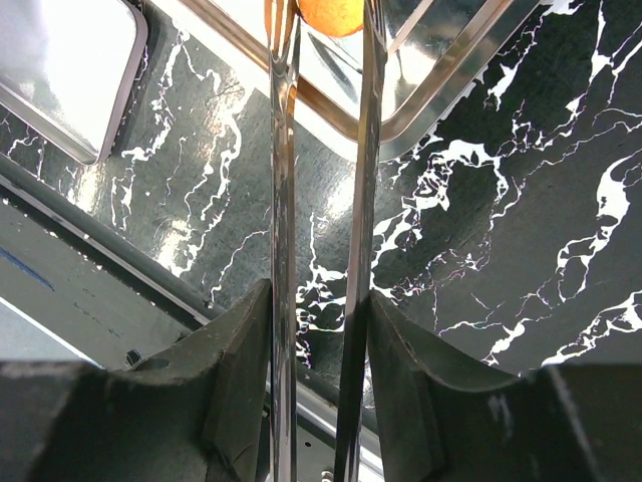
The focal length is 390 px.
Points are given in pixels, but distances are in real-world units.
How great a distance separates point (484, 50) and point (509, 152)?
5.6cm

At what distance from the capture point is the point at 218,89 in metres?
0.247

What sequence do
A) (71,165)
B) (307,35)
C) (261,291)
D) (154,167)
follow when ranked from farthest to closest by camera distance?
(71,165) > (154,167) > (307,35) > (261,291)

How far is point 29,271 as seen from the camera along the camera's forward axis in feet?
1.212

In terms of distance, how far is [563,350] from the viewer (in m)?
0.256

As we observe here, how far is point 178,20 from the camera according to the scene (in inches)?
8.95

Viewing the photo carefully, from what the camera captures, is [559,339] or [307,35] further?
[559,339]

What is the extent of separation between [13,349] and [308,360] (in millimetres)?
359

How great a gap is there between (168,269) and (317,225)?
14.0 cm

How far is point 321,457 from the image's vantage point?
13.98 inches

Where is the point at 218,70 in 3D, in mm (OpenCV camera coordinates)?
(-66, -108, 242)

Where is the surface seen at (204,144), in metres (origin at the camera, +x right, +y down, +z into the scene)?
(-0.082, -0.069, 0.266)

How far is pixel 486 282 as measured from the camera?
9.90 inches

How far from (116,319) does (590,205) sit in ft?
1.257

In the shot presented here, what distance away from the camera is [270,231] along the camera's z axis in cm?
27.8

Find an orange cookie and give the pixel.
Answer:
(316, 12)

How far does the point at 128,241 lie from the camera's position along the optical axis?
323 millimetres

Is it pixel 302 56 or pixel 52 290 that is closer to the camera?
pixel 302 56
